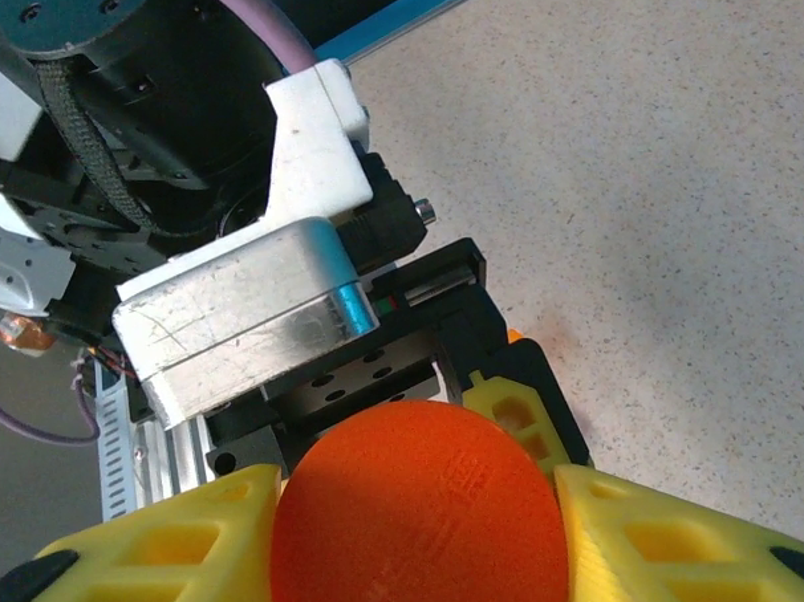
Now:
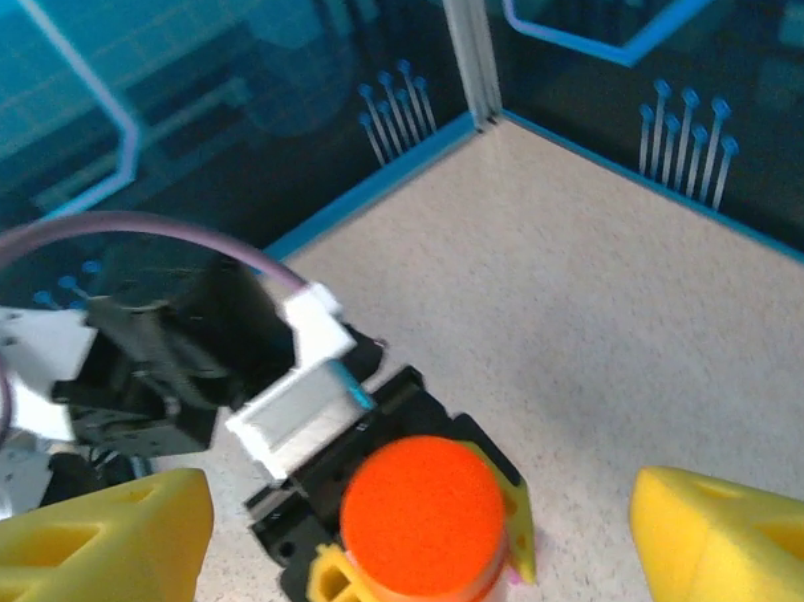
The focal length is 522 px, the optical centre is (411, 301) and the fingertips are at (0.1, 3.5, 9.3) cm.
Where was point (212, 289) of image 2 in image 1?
[170, 41]
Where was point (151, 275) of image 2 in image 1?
out of view
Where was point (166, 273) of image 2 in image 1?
out of view
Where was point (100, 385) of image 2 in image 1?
[53, 174]
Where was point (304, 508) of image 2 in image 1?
[266, 411]
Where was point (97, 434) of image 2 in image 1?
[62, 236]
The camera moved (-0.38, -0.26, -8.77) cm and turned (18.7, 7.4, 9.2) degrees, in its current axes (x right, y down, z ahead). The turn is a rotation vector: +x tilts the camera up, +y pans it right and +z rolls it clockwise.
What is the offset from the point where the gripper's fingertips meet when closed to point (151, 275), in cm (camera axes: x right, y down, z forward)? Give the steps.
Same point in image 1: out of view, so can't triangulate
Depth ~ 22.0 cm
Right of the camera = (x - centre x) * depth / focal length = (151 - 411) * 22.0 / 522 = -11.0 cm
Down from the camera = (y - centre y) * depth / focal length = (275 - 301) * 22.0 / 522 = -1.1 cm
From the fingertips = (right, down, depth) - fingertips = (-11.0, -1.1, 22.0) - (0.1, 3.5, 9.3) = (-11.1, -4.6, 12.7) cm
Would closing now pinch that exact spot? no
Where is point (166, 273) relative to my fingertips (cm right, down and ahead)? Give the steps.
Same point in image 1: out of view, so can't triangulate
Depth ~ 21.9 cm
Right of the camera = (x - centre x) * depth / focal length = (166 - 411) * 21.9 / 522 = -10.3 cm
Down from the camera = (y - centre y) * depth / focal length = (273 - 301) * 21.9 / 522 = -1.2 cm
From the fingertips = (right, down, depth) - fingertips = (-10.3, -1.2, 21.9) - (0.1, 3.5, 9.3) = (-10.4, -4.7, 12.6) cm
Would closing now pinch that exact spot? no
